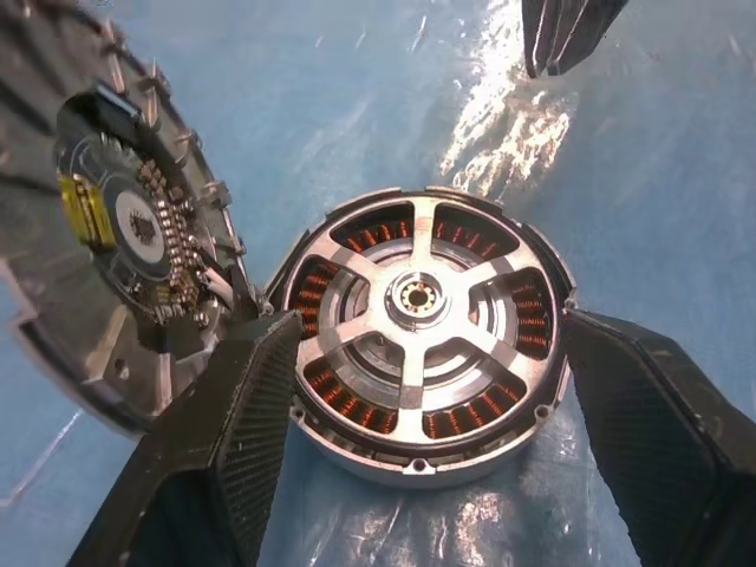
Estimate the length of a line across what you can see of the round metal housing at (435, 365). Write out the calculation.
Real size ≈ 8.8 cm
Edge pixels: (403, 193), (457, 482)
Apparent size = √((457 − 403)² + (482 − 193)²) = 294 px
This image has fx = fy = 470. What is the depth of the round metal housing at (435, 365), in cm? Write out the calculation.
Distance from the camera = focal length × real size / apparent size = 470 × 8.8 / 294 = 14.1 cm
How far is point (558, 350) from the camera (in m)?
0.125
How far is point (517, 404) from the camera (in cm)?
11.9
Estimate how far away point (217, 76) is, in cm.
24.4
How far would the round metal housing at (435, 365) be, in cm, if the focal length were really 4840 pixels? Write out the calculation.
Distance from the camera = focal length × real size / apparent size = 4840 × 8.8 / 294 = 144.9 cm
